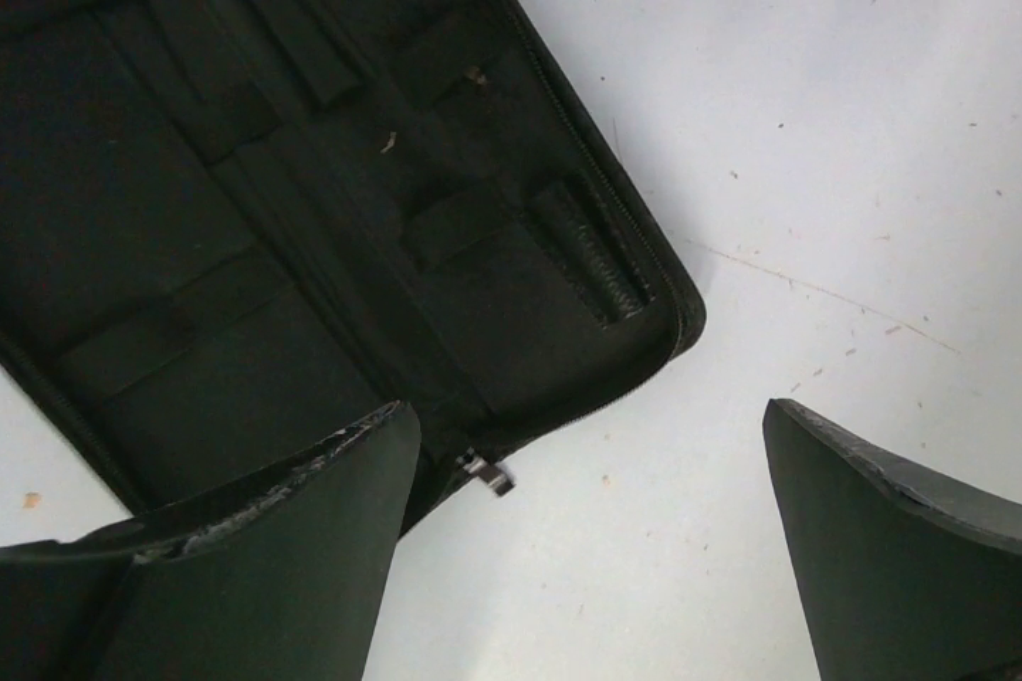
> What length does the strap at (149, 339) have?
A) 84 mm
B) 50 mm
A
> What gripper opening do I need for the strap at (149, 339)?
19 mm
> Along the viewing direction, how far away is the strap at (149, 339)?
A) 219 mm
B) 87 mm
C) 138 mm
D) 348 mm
A
